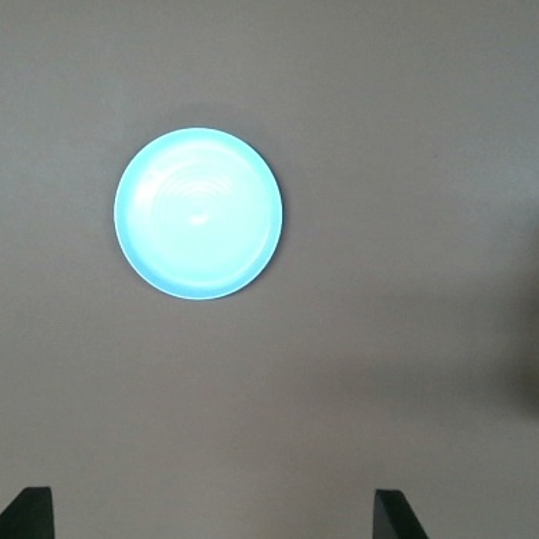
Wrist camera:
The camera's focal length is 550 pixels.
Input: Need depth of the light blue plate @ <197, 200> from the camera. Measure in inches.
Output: Looks like 23.6 inches.
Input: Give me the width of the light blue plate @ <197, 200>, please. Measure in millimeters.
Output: My estimate is 184 millimeters.
